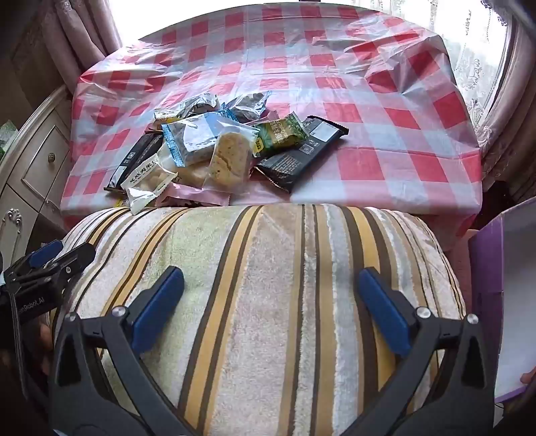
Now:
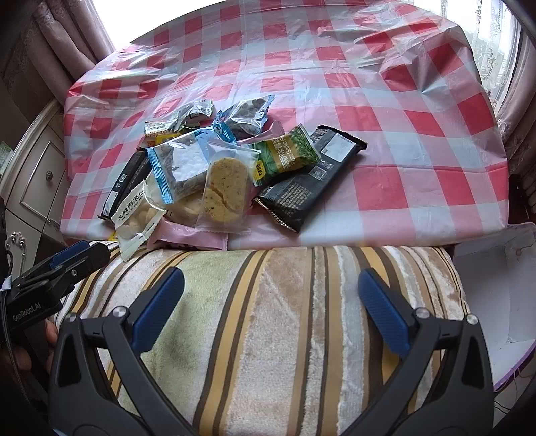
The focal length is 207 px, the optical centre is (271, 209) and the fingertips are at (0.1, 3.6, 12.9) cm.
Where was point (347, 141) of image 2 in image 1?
[331, 127]
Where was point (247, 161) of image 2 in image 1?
[249, 136]
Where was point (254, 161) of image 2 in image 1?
[254, 137]
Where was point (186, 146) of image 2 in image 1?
[197, 124]
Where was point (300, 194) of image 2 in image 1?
[291, 163]
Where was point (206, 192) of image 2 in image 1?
[213, 158]
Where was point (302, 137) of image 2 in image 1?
[294, 121]
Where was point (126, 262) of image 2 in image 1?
[135, 215]
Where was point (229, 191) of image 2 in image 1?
[234, 158]
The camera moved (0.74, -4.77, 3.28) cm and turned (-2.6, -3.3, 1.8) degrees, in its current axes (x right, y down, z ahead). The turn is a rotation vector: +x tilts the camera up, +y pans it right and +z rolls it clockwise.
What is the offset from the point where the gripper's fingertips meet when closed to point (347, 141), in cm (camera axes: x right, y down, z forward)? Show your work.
In image 1: (331, 127)
Lens distortion: too large to triangulate
Depth by eye ≈ 20.6 cm
Right of the camera ≈ 8.3 cm
Down from the camera ≈ -7.3 cm
Offset = (right, down, depth) − fingertips = (8.3, -7.3, 20.6) − (0.1, 3.6, 12.9) = (8.2, -10.9, 7.7) cm
Would closing now pinch that exact spot? no
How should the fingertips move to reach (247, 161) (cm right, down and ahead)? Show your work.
In image 1: (249, 136)
Lens distortion: too large to triangulate
Depth by eye ≈ 18.8 cm
Right of the camera = (x − centre x) × depth ÷ focal length = (247 − 271) × 18.8 ÷ 207 = -2.2 cm
Down from the camera = (y − centre y) × depth ÷ focal length = (161 − 209) × 18.8 ÷ 207 = -4.4 cm
Offset = (right, down, depth) − fingertips = (-2.2, -4.4, 18.8) − (0.1, 3.6, 12.9) = (-2.3, -8.0, 5.9) cm
Would closing now pinch that exact spot? no
